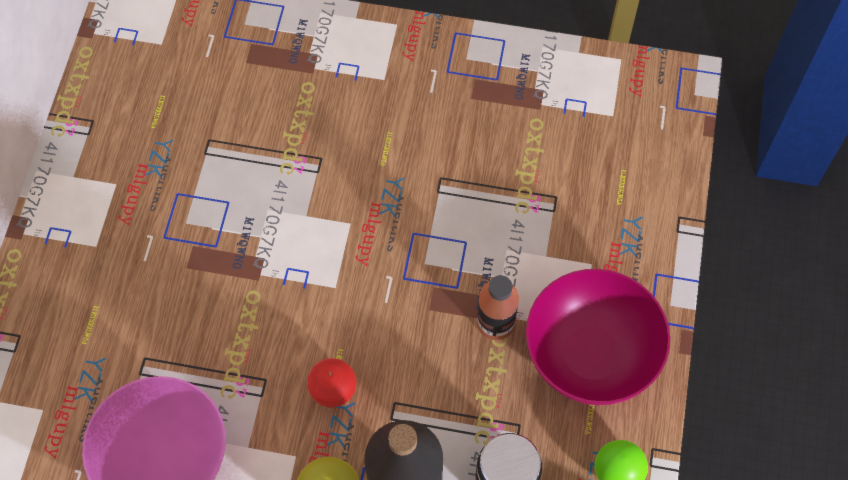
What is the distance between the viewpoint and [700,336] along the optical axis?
273.6 cm

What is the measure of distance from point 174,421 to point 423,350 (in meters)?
0.341

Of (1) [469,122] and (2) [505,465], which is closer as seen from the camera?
(2) [505,465]

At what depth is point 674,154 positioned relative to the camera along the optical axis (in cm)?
188.7

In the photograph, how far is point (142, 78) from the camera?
1.942m

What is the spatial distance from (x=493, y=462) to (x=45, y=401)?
0.603 meters

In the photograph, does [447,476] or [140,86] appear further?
[140,86]

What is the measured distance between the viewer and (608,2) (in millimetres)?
3098

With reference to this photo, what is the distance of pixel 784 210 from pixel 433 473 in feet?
5.427

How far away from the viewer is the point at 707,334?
107.80 inches

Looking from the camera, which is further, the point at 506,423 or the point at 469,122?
the point at 469,122

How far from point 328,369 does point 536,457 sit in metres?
0.292

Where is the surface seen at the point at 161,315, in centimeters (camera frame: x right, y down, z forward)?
(-35.8, 10.3, 178.0)

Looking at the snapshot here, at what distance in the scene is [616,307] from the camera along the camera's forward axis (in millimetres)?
1761

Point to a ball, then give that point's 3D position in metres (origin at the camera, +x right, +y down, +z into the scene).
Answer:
[621,462], at (0.245, 0.276, 1.624)

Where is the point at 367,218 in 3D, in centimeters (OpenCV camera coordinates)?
(-8.0, -3.0, 184.3)

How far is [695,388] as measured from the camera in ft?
8.817

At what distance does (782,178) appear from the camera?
288.0 cm
